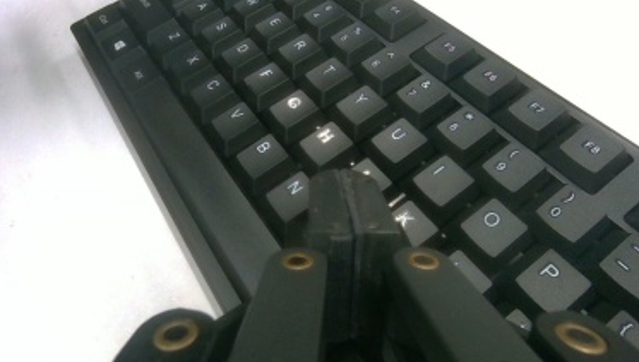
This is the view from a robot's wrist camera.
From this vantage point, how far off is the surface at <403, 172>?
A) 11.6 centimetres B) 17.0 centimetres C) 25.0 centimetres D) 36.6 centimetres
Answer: A
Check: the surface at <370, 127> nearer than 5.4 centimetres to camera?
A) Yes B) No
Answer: B
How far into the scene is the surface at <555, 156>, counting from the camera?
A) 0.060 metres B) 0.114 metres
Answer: B
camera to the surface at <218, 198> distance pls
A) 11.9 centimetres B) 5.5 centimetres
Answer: A
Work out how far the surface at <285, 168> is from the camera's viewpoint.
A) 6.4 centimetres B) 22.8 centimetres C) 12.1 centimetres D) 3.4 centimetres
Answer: C
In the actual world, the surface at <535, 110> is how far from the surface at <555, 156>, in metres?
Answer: 0.016 metres
